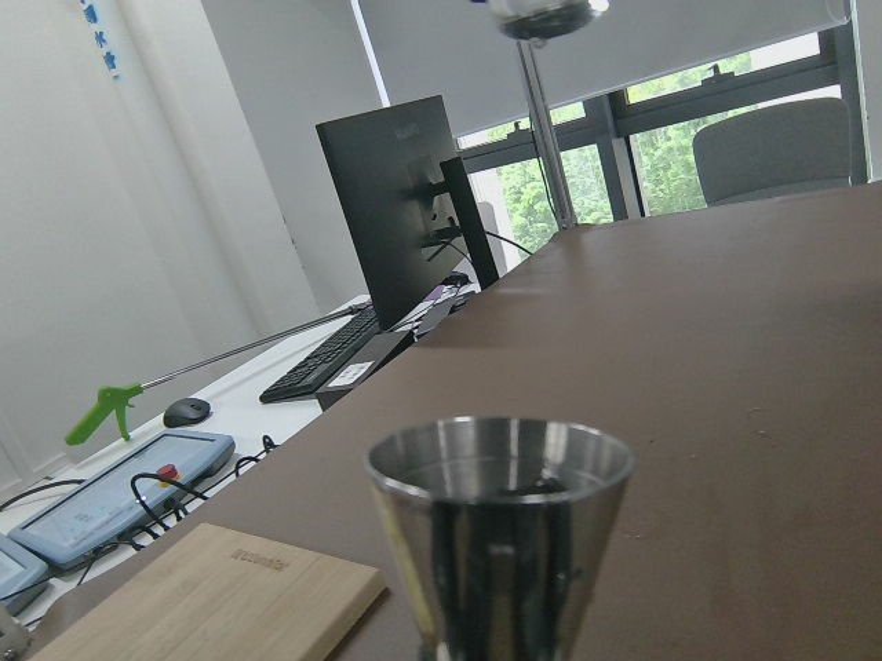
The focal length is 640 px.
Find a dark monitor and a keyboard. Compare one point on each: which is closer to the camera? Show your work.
Dark monitor: pixel (393, 164), depth ≈ 106.3 cm
Keyboard: pixel (317, 368), depth ≈ 125.9 cm
Depths: 106.3 < 125.9
Closer: dark monitor
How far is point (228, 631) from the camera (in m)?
0.460
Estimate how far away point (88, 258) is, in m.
2.492
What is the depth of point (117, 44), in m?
2.275
